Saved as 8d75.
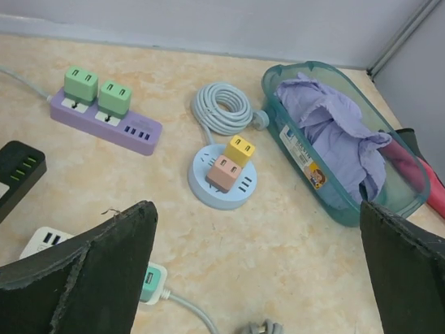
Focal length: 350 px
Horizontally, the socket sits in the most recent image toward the left.
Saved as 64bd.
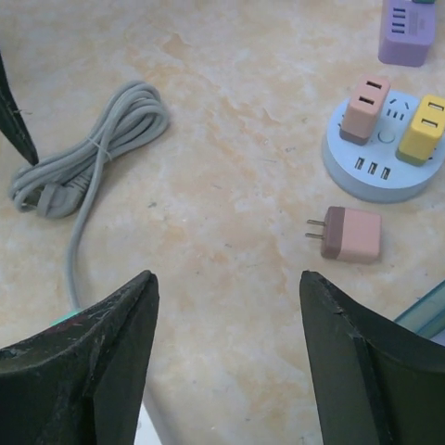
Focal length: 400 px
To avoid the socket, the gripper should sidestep left.
